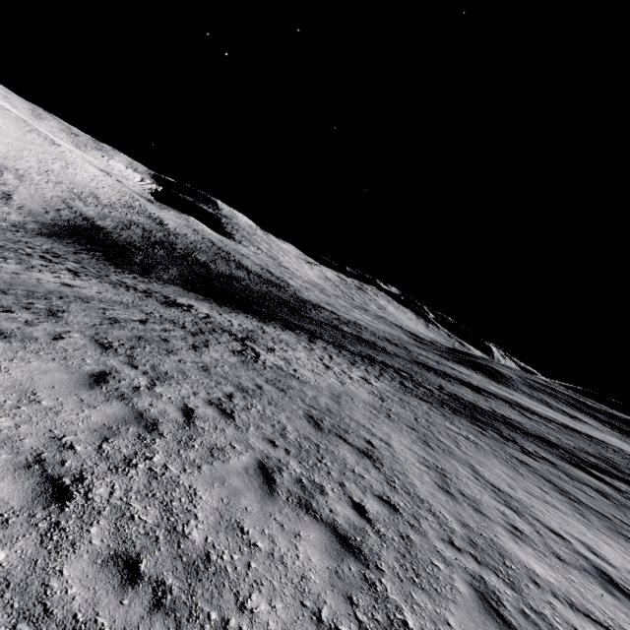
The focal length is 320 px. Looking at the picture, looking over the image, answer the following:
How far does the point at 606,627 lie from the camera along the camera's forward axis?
5746mm

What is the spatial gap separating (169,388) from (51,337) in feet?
10.6

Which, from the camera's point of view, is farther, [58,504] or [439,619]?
[439,619]

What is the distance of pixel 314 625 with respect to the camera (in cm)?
338

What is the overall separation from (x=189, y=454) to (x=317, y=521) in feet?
7.95

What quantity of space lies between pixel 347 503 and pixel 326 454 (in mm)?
1811

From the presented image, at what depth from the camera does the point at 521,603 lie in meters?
5.29

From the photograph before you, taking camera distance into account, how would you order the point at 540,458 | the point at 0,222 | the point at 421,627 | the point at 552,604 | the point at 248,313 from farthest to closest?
the point at 0,222 → the point at 248,313 → the point at 540,458 → the point at 552,604 → the point at 421,627

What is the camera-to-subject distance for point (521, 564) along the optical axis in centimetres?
660

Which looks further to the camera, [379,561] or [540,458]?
[540,458]

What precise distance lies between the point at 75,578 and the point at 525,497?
1361 centimetres

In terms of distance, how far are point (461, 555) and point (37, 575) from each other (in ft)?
21.3

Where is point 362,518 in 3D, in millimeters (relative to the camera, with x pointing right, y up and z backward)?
(873, -3716, -5758)

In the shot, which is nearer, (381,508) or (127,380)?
(381,508)

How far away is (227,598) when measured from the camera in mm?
3268

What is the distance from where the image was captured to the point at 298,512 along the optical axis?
5137mm

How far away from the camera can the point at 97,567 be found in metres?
3.03

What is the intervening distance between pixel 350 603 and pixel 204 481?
2.57 metres

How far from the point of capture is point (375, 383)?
74.3ft

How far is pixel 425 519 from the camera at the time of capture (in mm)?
6727

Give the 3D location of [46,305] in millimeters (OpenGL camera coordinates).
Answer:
(-8715, 304, -10234)

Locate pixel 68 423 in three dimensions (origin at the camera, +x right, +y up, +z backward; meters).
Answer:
(-3.83, -1.69, -4.89)

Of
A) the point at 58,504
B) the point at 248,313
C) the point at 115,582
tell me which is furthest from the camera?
the point at 248,313
